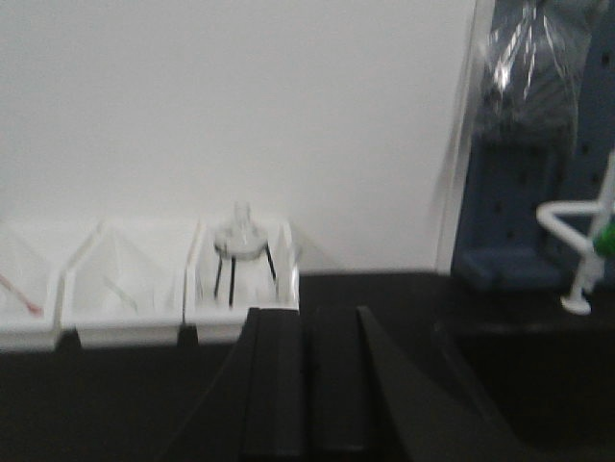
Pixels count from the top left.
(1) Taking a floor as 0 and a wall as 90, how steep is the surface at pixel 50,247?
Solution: About 80°
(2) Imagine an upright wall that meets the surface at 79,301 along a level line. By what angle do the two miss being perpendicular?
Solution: About 78°
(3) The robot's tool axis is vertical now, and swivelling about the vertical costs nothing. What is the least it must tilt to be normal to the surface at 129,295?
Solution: About 28°
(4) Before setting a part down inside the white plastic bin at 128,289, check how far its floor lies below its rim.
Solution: About 87 millimetres
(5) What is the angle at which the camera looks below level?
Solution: About 24°
